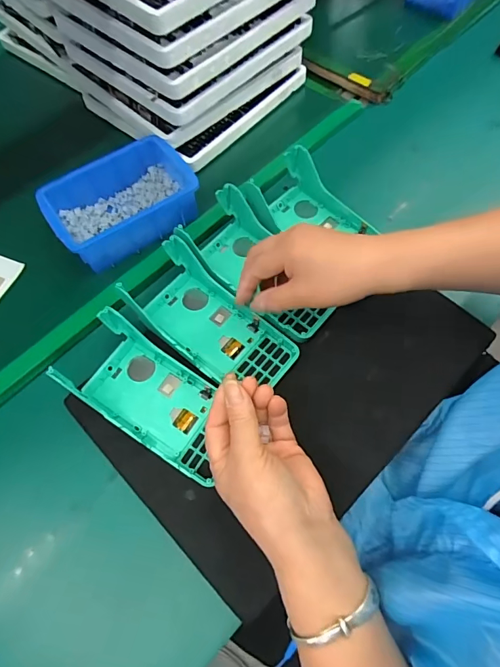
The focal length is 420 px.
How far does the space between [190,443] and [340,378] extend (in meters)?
0.153

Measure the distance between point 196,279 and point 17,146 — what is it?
17.64 inches

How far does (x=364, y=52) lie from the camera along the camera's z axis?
1.918 ft

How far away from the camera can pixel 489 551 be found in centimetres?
18.4

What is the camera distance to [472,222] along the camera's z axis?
31.7cm

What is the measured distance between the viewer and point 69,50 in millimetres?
510

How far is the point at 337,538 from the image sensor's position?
27.2cm

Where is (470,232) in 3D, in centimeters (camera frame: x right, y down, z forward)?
(16.3, -7.5, 31.1)

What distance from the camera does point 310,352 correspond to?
16.04 inches

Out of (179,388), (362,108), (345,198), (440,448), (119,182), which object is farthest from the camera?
(345,198)

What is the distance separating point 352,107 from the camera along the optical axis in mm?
544

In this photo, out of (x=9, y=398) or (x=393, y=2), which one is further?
(x=393, y=2)

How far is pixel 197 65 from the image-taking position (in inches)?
16.49

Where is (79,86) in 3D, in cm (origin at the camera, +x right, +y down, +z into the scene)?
(-22.4, -32.4, 55.3)

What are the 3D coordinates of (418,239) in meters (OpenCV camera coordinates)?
(0.127, -0.071, 0.318)

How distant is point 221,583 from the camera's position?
0.328 m

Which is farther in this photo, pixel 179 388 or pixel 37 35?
pixel 37 35

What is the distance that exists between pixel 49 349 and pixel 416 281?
1.129 feet

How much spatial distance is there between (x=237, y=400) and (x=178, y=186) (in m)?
0.270

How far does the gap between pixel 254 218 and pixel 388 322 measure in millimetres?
178

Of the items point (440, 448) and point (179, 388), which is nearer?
point (440, 448)

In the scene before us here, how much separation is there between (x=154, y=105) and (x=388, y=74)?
0.327 metres

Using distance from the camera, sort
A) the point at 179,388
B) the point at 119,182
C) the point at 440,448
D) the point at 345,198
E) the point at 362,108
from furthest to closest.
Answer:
the point at 345,198 > the point at 362,108 > the point at 119,182 > the point at 179,388 > the point at 440,448
